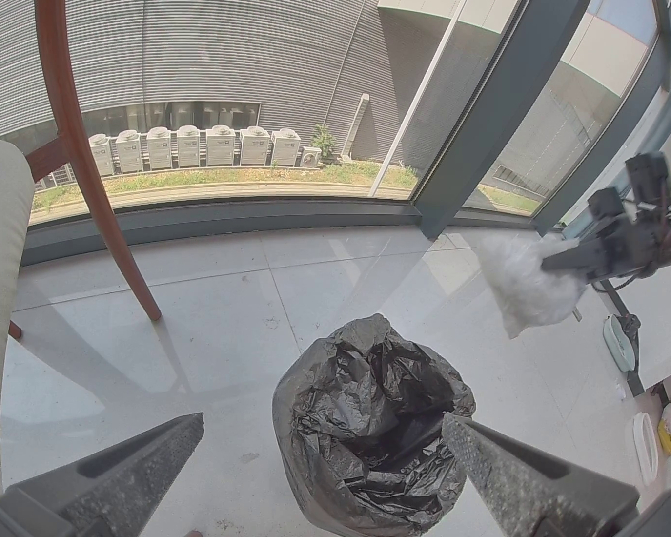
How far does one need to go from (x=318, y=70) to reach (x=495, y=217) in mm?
1281

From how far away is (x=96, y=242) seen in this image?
469 millimetres

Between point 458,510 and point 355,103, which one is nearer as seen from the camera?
point 458,510

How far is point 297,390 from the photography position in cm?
23.7

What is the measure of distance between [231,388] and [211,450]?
4.63 inches

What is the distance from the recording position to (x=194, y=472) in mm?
296

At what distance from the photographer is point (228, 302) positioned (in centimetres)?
53.0

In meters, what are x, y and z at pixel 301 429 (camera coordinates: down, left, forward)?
(0.154, 0.031, 0.212)

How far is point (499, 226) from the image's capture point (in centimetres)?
140.9

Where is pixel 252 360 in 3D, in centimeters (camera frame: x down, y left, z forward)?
(18.1, 16.4, 46.4)

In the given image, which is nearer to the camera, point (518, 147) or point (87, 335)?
point (87, 335)

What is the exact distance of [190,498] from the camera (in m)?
0.264

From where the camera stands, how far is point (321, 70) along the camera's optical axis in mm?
533

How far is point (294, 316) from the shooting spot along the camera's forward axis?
0.565 m

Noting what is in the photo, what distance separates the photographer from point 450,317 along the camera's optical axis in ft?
2.431

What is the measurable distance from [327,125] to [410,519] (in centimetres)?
80.7

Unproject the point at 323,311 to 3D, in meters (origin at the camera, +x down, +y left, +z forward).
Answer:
(0.102, 0.027, 0.602)

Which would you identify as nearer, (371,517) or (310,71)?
(371,517)

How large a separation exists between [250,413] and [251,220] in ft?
1.590

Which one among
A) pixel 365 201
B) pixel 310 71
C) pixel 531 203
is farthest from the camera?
pixel 531 203

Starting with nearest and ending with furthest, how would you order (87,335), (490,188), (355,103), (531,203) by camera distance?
(87,335) < (355,103) < (490,188) < (531,203)

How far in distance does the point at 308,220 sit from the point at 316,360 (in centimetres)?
56.0

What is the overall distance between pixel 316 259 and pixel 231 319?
29.5 cm
